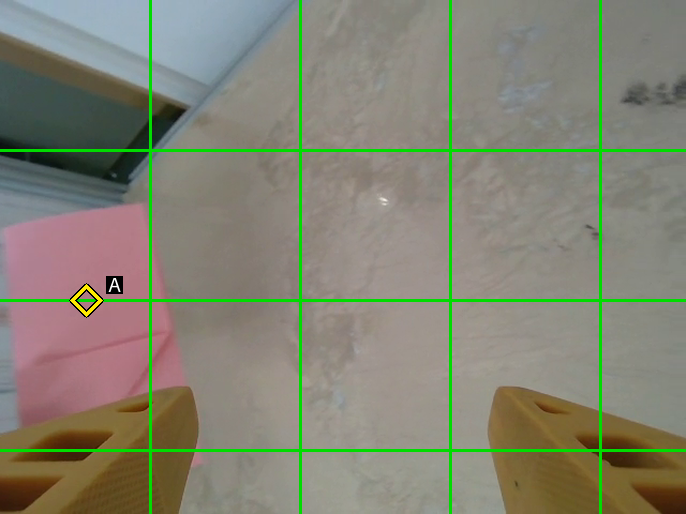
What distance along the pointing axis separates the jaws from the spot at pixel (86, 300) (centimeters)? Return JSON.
{"estimate_cm": 17.4}
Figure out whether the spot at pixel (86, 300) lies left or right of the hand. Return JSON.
{"estimate": "left"}
